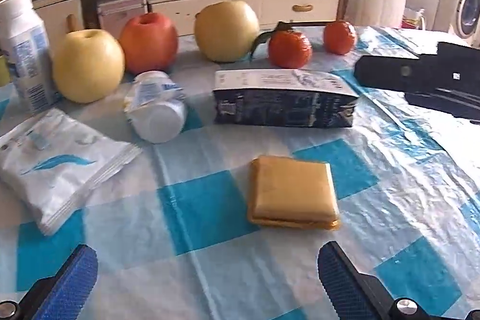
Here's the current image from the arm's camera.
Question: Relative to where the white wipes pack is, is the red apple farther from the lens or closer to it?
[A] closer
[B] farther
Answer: [B]

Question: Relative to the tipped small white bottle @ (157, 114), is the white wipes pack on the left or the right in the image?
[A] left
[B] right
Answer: [A]

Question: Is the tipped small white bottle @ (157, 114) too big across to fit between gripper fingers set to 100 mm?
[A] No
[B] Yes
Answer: [A]

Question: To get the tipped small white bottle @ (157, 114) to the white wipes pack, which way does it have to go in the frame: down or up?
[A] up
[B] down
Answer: [B]

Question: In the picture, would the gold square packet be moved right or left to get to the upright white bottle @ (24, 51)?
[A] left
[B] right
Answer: [A]

